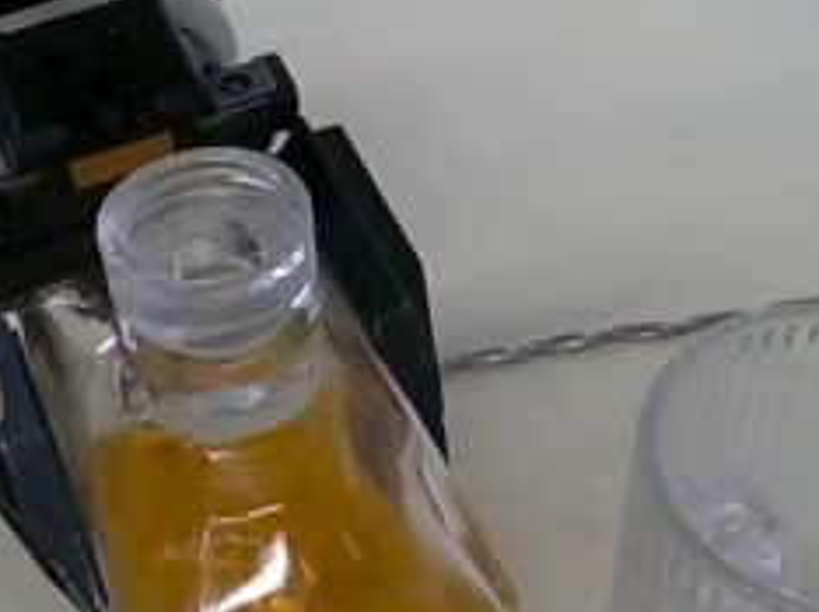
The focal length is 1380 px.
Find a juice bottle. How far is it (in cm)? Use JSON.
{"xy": [313, 603], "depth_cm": 18.8}
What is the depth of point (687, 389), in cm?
24.0
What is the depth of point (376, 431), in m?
0.201
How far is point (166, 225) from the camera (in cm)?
18.0
